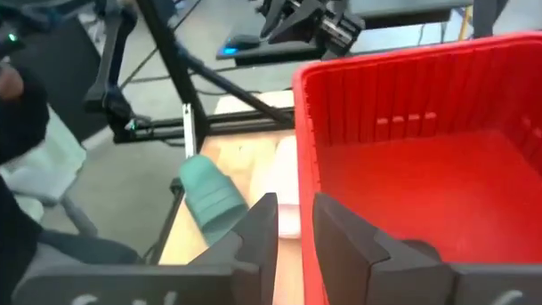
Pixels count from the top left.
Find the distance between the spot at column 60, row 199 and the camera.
66.7 cm, roughly.

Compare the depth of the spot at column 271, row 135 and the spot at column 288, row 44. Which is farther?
The spot at column 288, row 44.

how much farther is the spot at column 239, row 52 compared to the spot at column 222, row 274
About 90.3 cm.

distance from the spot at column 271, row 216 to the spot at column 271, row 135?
I get 63.0 cm.

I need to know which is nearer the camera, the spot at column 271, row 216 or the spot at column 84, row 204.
The spot at column 271, row 216, by the look of it.

